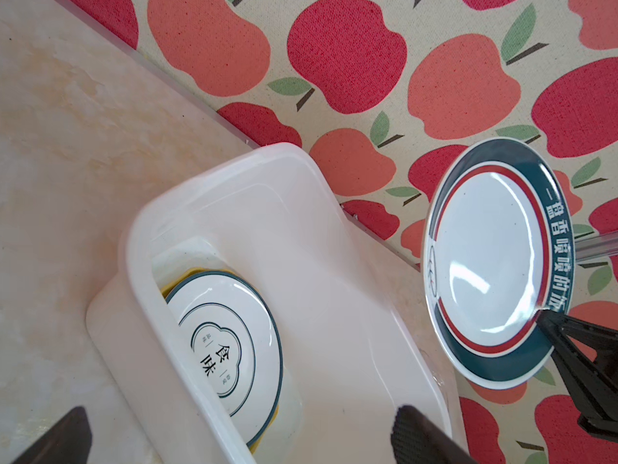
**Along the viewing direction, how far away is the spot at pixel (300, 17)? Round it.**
45 cm

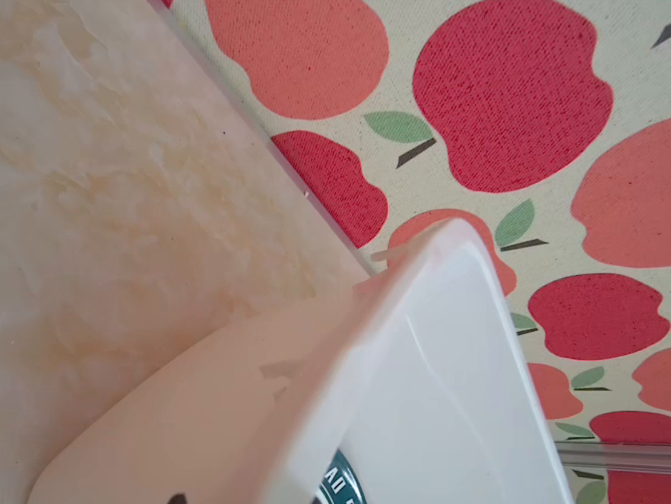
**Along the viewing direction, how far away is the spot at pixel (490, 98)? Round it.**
41 cm

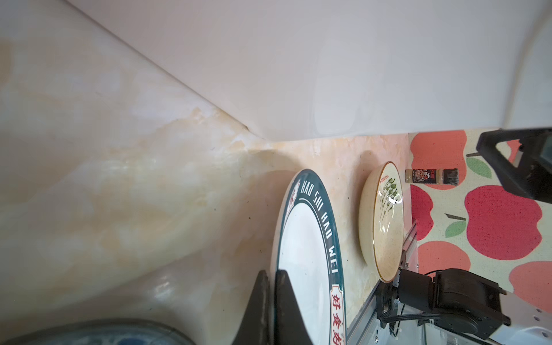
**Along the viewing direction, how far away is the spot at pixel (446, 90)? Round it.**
6 cm

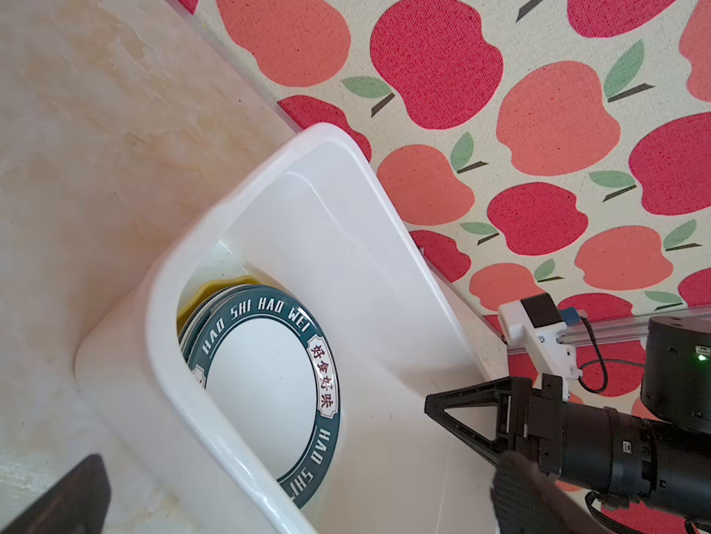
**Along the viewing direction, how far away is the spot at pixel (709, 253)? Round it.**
75 cm

